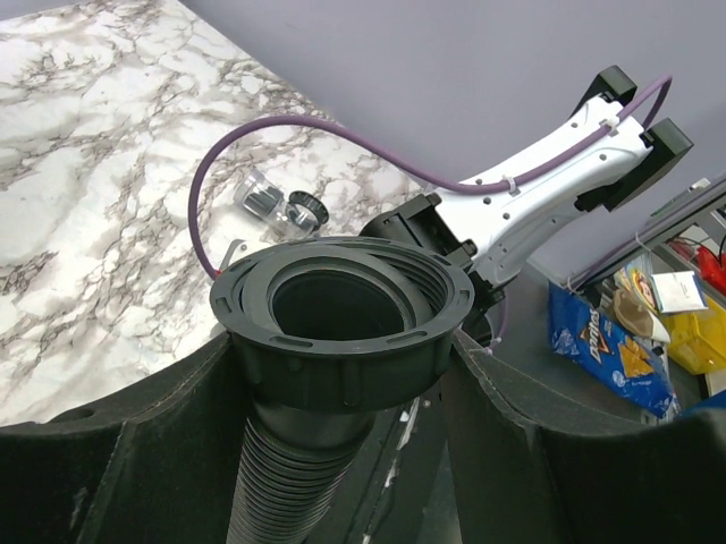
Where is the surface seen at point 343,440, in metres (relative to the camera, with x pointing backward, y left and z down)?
(-0.121, 0.006, 0.044)

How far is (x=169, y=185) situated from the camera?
62.6 centimetres

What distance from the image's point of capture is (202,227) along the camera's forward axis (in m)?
0.615

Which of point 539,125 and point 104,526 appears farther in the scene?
point 539,125

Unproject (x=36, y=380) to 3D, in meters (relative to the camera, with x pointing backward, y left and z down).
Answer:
(-0.433, 0.325, 0.101)

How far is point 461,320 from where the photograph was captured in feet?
0.354

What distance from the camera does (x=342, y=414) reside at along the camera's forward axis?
0.104m

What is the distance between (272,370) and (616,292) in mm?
1032

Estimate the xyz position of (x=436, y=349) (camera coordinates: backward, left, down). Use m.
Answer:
(-0.106, -0.017, 0.017)

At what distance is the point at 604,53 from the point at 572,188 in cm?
49.3

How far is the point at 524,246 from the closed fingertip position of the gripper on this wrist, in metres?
0.419

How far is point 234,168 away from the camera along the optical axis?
698 millimetres

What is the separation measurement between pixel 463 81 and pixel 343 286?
30.28 inches

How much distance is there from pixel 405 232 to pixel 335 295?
19.2 centimetres

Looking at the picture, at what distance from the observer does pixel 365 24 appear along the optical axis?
2.630ft

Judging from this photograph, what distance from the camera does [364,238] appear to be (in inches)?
5.93

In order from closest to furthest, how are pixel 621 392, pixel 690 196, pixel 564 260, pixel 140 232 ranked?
pixel 140 232 < pixel 690 196 < pixel 621 392 < pixel 564 260

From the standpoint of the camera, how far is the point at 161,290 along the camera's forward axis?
54.0 cm

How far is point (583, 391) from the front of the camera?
0.803m

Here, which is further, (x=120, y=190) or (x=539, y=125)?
(x=539, y=125)

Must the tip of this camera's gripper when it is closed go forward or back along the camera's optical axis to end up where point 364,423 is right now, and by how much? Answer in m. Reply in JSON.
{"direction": "back", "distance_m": 0.029}

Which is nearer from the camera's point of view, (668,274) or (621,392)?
(621,392)

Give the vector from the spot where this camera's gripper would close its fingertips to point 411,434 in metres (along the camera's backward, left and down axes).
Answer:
(-0.447, -0.067, 0.193)

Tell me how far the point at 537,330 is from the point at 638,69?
460 millimetres

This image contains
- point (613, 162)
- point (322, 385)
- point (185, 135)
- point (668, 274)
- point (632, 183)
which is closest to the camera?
point (322, 385)

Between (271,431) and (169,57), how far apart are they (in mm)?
831

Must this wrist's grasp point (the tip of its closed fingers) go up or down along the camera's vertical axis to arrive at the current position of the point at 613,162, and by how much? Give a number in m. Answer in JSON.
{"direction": "up", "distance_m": 0.107}
